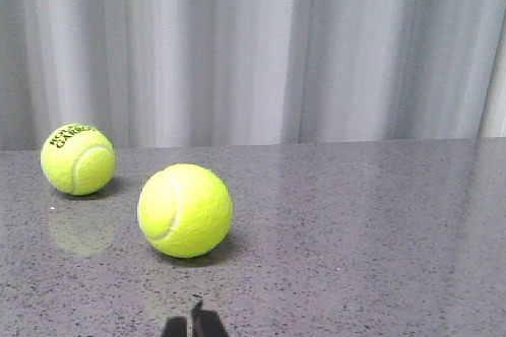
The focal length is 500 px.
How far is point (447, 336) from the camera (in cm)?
27.3
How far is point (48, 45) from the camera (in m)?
0.60
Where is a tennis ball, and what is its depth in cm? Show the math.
Position in the image: (185, 201)
Opposite edges: (137, 210), (232, 210)
Size in pixels = 232 - 137 = 95 px
True size ≈ 6.5 cm
Distance = focal length * true size / size in pixels = 500 * 6.5 / 95 = 34.2 cm
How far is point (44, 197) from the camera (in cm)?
46.9
